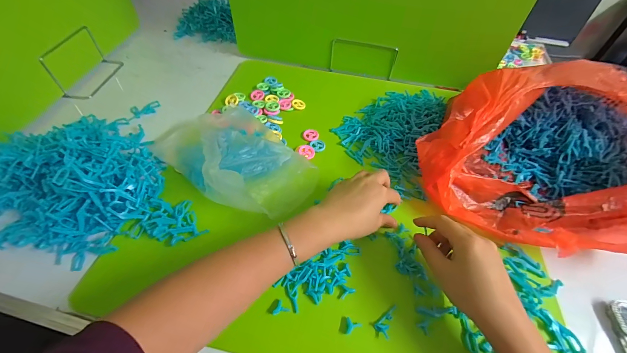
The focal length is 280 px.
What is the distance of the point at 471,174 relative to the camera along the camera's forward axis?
432mm

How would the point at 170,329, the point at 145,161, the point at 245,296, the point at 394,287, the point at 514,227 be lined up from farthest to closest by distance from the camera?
the point at 145,161, the point at 514,227, the point at 394,287, the point at 245,296, the point at 170,329

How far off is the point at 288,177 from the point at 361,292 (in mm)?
193

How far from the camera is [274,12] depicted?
62.8 centimetres

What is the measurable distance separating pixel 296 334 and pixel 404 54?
2.393 feet

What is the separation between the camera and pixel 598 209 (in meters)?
0.391

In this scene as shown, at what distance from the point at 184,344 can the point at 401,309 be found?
0.244 m

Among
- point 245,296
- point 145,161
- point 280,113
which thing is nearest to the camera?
point 245,296

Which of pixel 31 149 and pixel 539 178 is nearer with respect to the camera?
pixel 31 149

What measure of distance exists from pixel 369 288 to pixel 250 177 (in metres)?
0.226

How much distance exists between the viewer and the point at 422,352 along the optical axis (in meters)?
0.316

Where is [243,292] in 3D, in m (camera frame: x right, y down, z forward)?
(-0.070, 0.116, 0.275)

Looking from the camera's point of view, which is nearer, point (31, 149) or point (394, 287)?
point (394, 287)

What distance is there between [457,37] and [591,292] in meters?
0.600

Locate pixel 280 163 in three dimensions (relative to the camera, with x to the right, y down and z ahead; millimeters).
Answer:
(-52, -20, 432)

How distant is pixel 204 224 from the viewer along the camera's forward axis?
0.399 metres

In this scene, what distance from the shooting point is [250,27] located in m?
0.628

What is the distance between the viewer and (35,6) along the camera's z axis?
1.800 feet

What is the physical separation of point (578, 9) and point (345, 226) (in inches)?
55.15

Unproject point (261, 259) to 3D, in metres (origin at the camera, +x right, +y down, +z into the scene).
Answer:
(-0.054, 0.085, 0.283)

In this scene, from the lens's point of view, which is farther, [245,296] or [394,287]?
[394,287]

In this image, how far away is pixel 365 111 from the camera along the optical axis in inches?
22.34

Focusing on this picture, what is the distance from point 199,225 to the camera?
1.302 feet
